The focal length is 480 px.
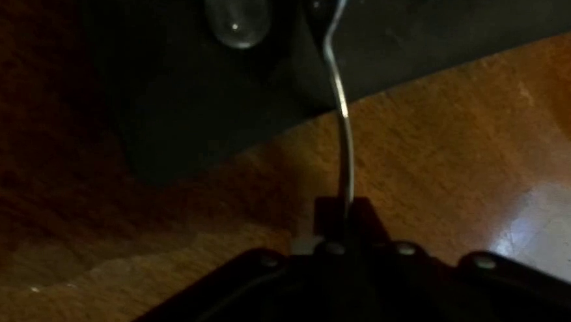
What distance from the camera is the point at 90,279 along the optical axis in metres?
0.141

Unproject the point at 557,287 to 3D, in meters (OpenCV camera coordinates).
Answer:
(0.063, 0.030, 0.115)

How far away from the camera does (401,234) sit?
8.45 inches

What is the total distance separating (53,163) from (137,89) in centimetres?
3.3

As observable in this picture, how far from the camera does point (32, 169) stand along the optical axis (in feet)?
0.410

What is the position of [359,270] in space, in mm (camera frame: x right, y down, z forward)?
(18, 27, 118)

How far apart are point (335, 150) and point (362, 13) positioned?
5.2cm

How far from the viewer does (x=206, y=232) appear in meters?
0.160

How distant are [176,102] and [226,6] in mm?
28

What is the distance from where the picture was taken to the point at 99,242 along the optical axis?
14.0cm

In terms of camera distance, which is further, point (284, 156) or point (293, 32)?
point (284, 156)

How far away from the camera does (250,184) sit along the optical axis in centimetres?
16.5

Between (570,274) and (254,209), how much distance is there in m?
0.246

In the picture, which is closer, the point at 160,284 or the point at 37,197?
the point at 37,197

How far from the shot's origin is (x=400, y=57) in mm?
162

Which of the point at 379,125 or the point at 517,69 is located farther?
the point at 517,69

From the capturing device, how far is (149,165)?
0.125 m
